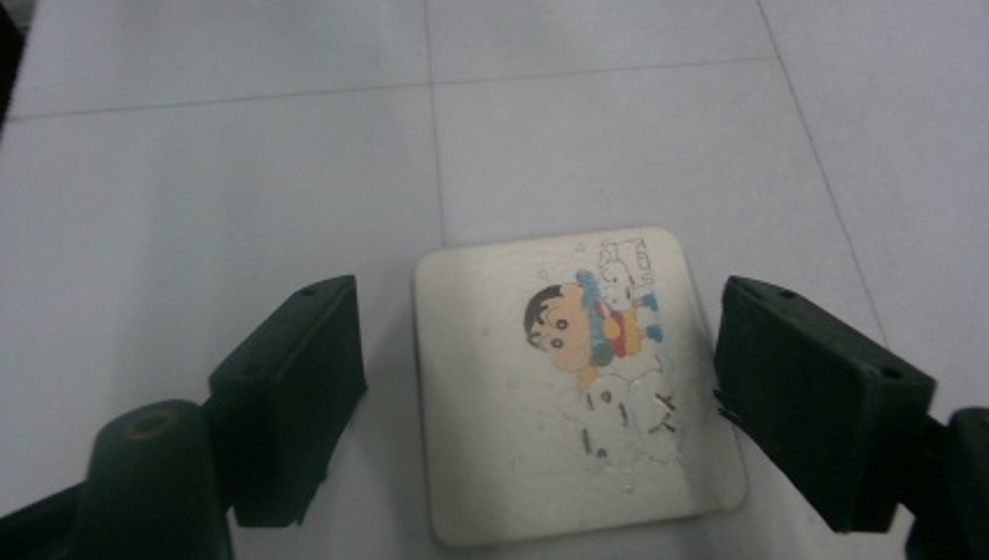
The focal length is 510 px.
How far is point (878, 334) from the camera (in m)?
0.107
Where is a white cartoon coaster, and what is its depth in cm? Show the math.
Pixel: (581, 437)
Edge pixels: (423, 402), (713, 367)
Span in pixels = sqrt((713 - 423)^2 + (402 - 367)^2) = 292 px
Actual span: about 5.7 cm
Depth = focal length * actual span / span in pixels = 510 * 5.7 / 292 = 10.0 cm
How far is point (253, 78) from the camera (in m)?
0.129
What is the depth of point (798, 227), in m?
0.116
